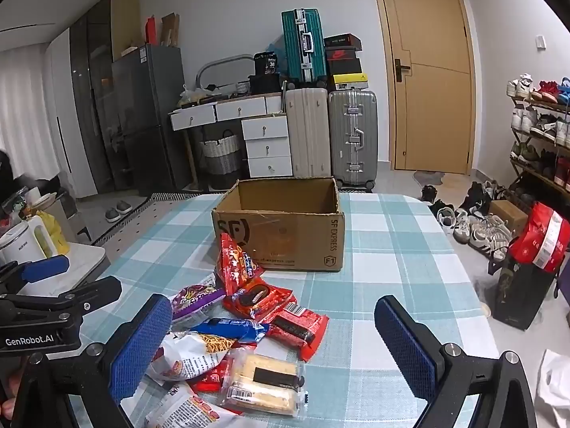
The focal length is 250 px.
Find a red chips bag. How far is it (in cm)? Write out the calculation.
Location: (236, 267)
Endpoints: (219, 276), (243, 251)
Size in the image = sqrt((243 - 219)**2 + (276 - 251)**2) = 35 px
True size ~ 5.8 cm
Depth = focal length * true size / size in the image = 250 * 5.8 / 35 = 41.4 cm
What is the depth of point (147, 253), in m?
0.546
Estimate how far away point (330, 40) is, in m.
1.610
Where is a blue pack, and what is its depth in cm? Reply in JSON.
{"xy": [247, 330], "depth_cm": 27.1}
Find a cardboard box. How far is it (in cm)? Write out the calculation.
Location: (287, 222)
Endpoints: (213, 224), (344, 224)
Size in the image = 344 - 213 = 131 px
True size ~ 22.0 cm
Depth = focal length * true size / size in the image = 250 * 22.0 / 131 = 42.0 cm
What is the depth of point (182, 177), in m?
2.430
